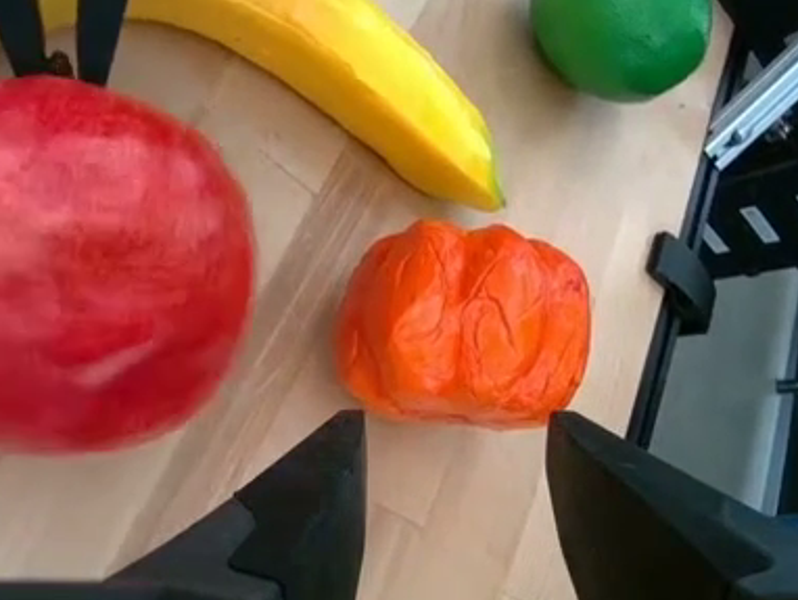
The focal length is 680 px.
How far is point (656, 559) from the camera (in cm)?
7.0
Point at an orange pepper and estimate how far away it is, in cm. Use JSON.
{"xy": [462, 325], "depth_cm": 17.7}
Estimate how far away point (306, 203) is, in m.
0.228
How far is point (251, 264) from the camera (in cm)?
14.3
